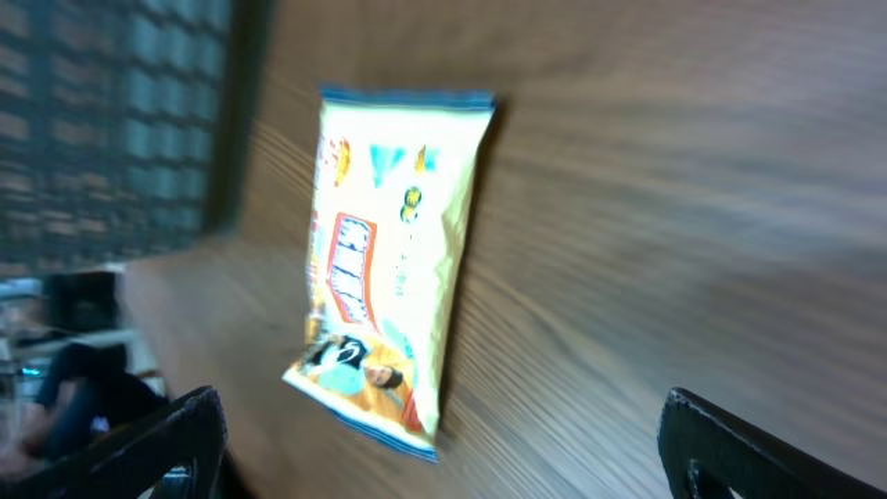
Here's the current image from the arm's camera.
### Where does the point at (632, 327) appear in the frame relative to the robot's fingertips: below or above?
Above.

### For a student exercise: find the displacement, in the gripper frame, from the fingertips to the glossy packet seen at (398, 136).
Left: 2 centimetres, up: 2 centimetres, forward: 18 centimetres.

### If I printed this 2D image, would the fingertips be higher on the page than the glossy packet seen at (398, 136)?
No.

